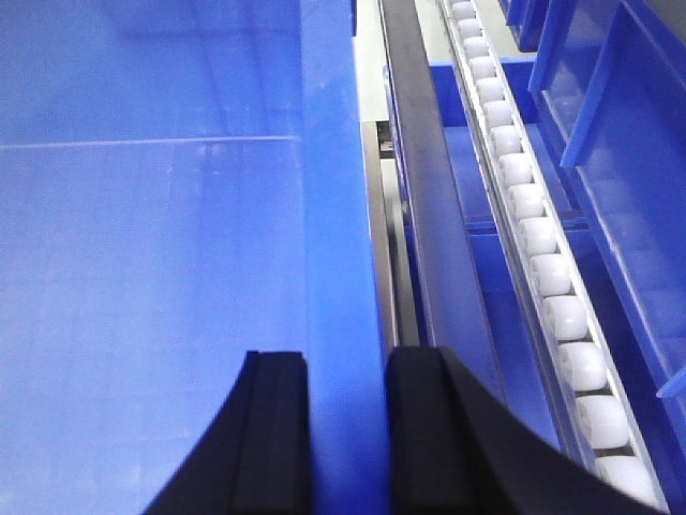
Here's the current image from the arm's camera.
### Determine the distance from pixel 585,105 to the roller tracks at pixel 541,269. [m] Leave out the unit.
0.135

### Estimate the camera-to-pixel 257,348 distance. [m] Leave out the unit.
0.275

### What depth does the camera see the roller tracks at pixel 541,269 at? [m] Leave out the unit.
0.403

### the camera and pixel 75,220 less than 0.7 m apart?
Yes.

